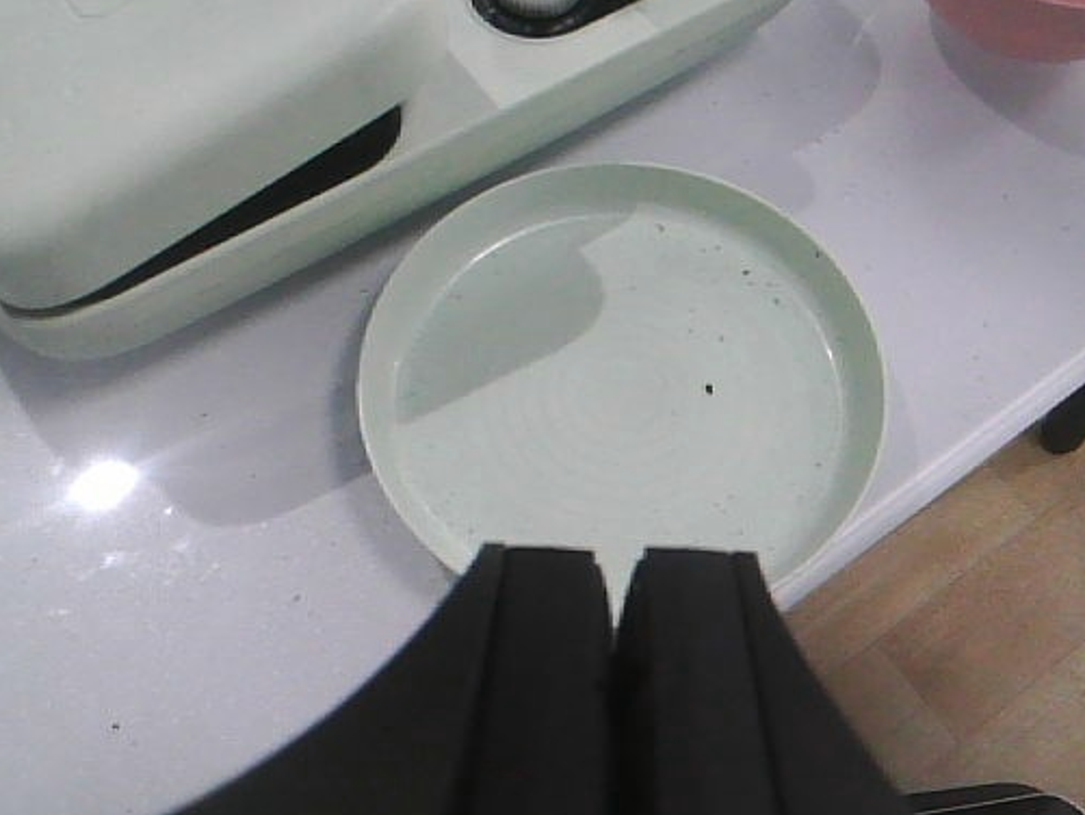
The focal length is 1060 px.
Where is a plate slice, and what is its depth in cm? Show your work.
Position in the image: (616, 360)
Edges: (360, 401), (879, 364)
Apparent size = √((879 − 360)² + (401 − 364)²) = 520 px
Actual size ≈ 18.4 cm
Distance = focal length × actual size ÷ apparent size = 1060 × 18.4 ÷ 520 = 37.5 cm
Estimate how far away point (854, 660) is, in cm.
113.5
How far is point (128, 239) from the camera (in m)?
0.315
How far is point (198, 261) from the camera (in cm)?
33.9
